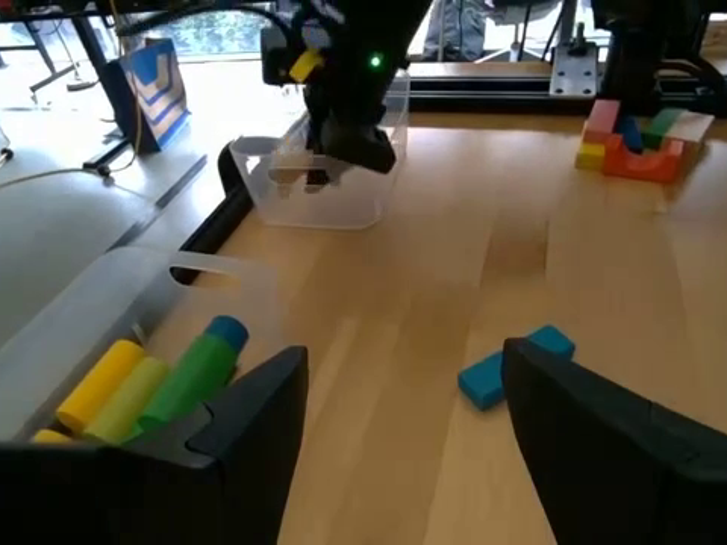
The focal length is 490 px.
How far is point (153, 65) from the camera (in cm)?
265.1
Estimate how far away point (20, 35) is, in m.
3.536
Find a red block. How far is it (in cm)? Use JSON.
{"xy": [656, 167], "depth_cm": 44.6}
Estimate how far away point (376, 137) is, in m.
0.378
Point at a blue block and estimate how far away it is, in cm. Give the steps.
Pixel: (480, 379)
Edges: (477, 364), (499, 402)
Apparent size = sqrt((499 - 477)^2 + (402 - 364)^2) = 44 px
Actual size: about 2.6 cm
Distance from the camera = focal length * actual size / apparent size = 490 * 2.6 / 44 = 29.0 cm
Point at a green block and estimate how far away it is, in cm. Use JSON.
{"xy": [662, 121], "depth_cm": 49.5}
